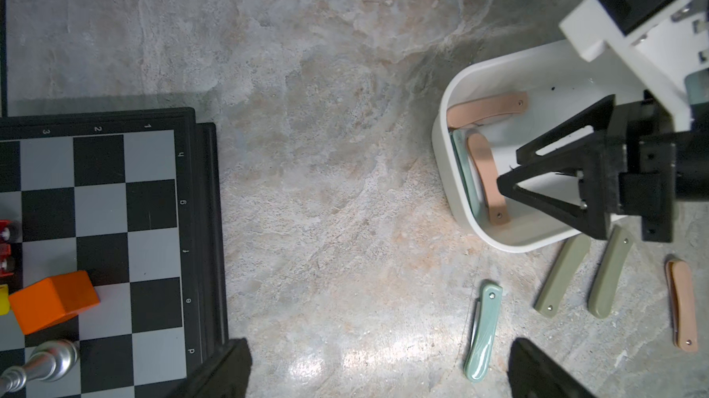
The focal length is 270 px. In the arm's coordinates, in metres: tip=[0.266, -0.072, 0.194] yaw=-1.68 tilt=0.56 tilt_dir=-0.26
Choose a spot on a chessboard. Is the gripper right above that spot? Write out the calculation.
Chessboard: at (103, 204)
Where the gripper would land: (359, 267)
Gap right in the picture ≈ -0.217 m
Gap up in the picture ≈ 0.060 m
Picture right, in the arm's axes = (cos(yaw), sin(yaw)) = (cos(-1.68), sin(-1.68)) = (-0.109, -0.994)
Picture up, in the arm's axes = (-sin(yaw), cos(yaw)) = (0.994, -0.109)
Move = gap right × picture right + gap up × picture up = -0.217 × (-0.109, -0.994) + 0.060 × (0.994, -0.109) = (0.083, 0.209) m
Goal = tip + move = (0.266, -0.072) + (0.083, 0.209) = (0.349, 0.137) m
Length of the move = √(0.083² + 0.209²) = 0.225 m
Lined up (within 0.02 m)? 0.225 ≥ 0.02, so no
